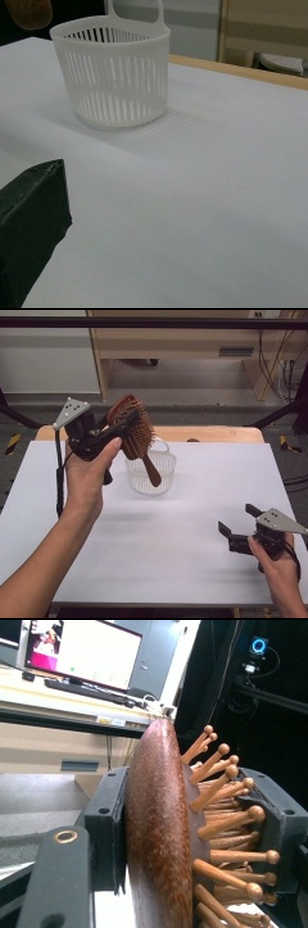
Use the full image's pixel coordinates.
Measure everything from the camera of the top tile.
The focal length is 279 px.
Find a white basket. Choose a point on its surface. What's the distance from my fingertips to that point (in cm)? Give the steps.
Where the fingertips would meet: pixel (186, 175), depth ~ 11.2 cm
White basket: pixel (112, 71), depth ~ 27.1 cm
Ahead = object depth - fingertip depth = 27.1 - 11.2 = 15.9 cm
Right of the fingertips ~ -6.0 cm
Down from the fingertips ~ -9.0 cm
Total distance = sqrt(ahead**2 + right**2 + down**2) = sqrt(15.9**2 + (-6.0)**2 + (-9.0)**2) = 19.2 cm
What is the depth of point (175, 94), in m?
0.39
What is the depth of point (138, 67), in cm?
27.2
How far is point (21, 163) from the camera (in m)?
0.27
